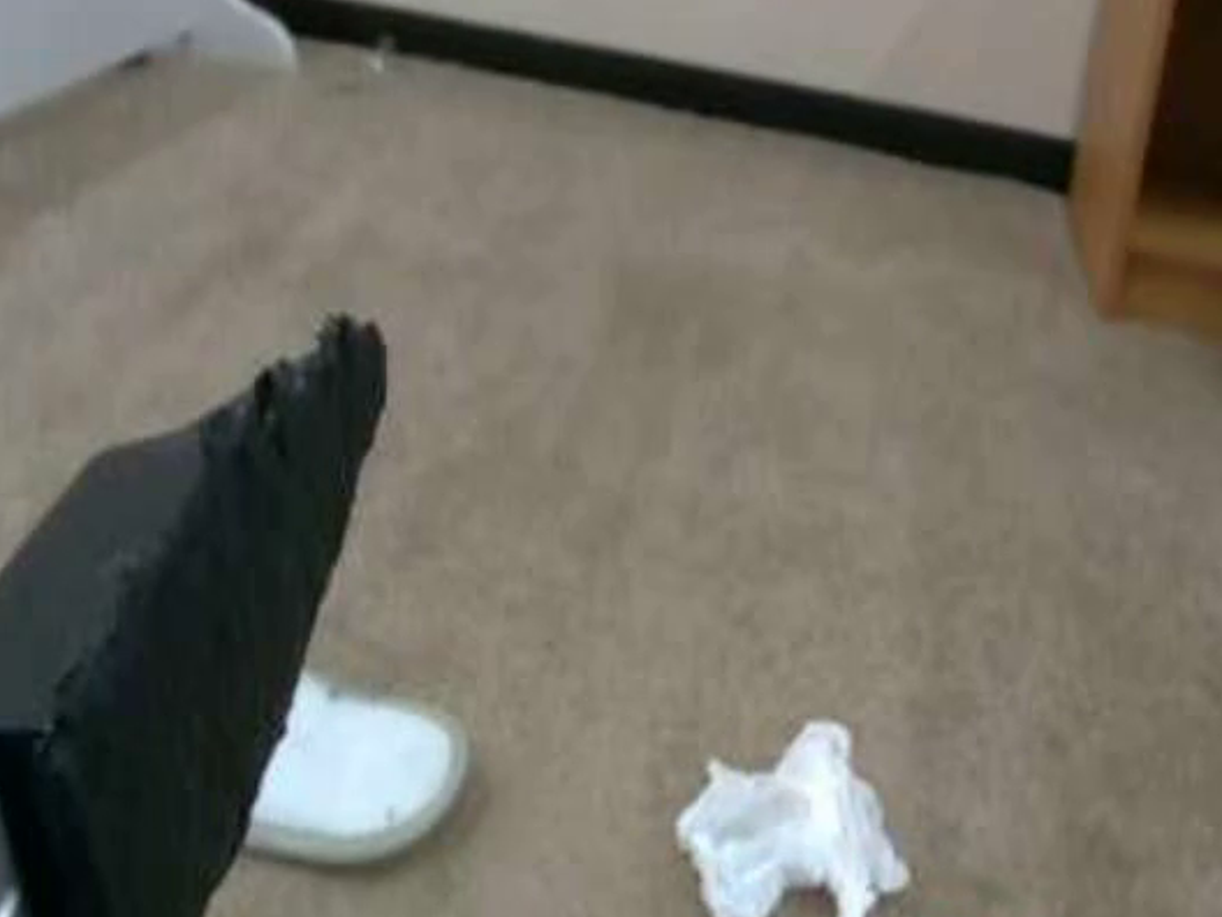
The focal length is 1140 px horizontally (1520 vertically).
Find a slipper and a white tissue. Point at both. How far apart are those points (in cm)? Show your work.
Slipper: pixel (364, 772), depth: about 56.4 cm
White tissue: pixel (804, 823), depth: about 56.8 cm
Gap in the image plane: about 22.1 cm
Depth gap = 56.8 - 56.4 = 0.4 cm
Distance = sqrt(gap in the image plane^2 + depth gap^2) = sqrt(22.1^2 + 0.4^2) = 22.1 cm
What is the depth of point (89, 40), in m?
1.252
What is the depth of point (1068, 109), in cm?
141.5
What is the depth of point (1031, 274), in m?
1.218
